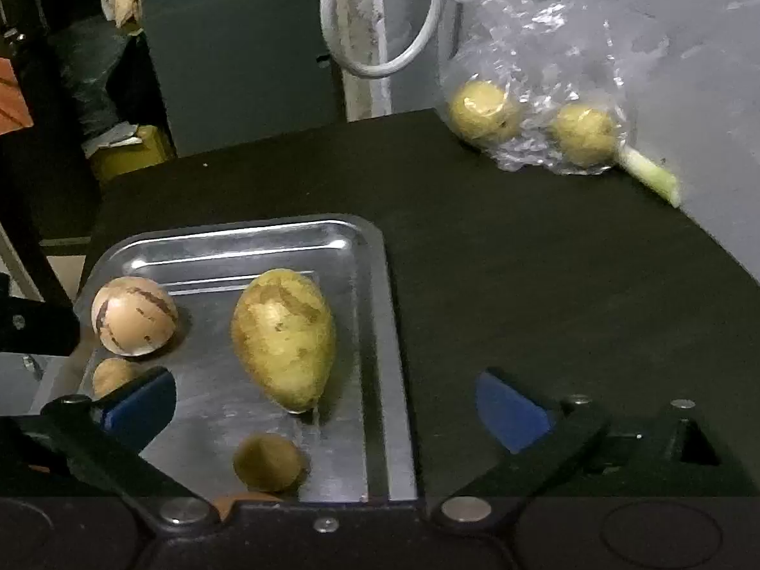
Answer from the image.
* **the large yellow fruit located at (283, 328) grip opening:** 2.3 inches
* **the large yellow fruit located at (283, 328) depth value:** 8.6 inches
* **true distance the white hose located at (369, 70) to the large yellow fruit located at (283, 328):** 19.4 inches
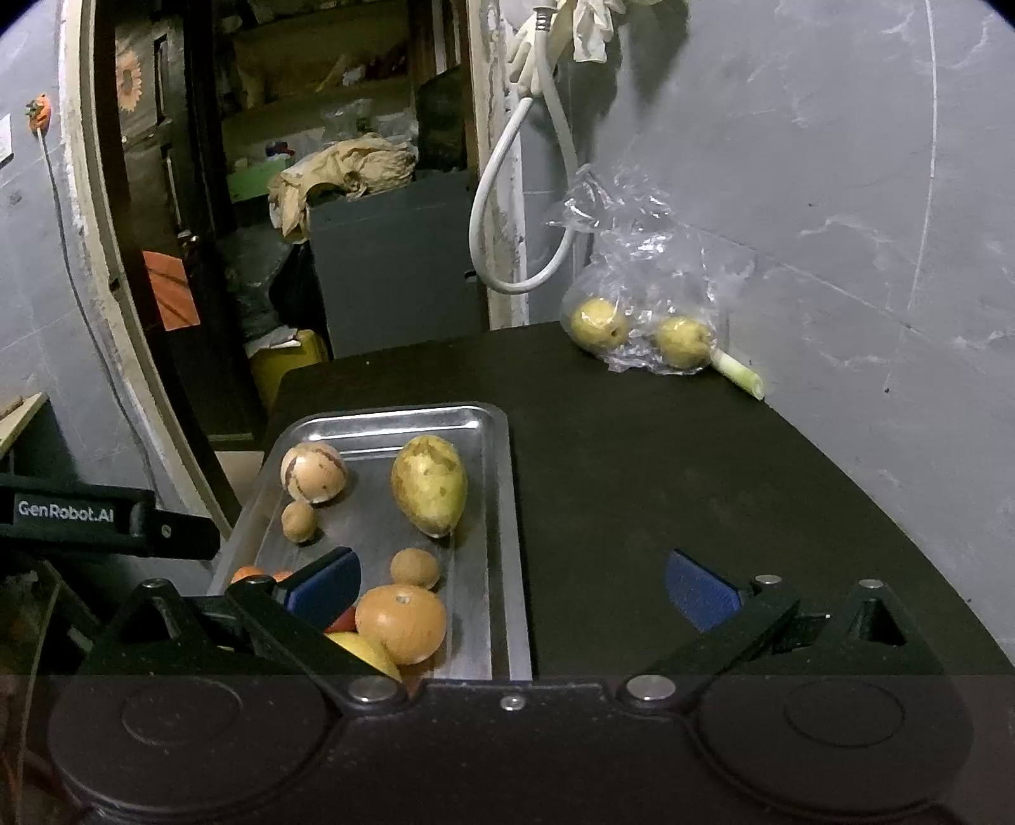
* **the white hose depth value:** 28.4 inches
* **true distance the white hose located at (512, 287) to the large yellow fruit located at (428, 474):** 19.6 inches
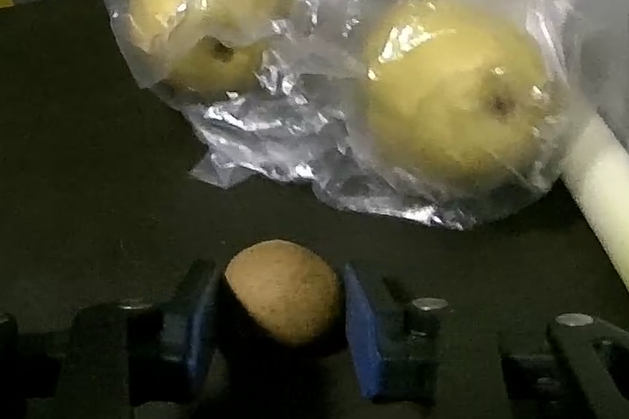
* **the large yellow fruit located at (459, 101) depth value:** 6.4 inches
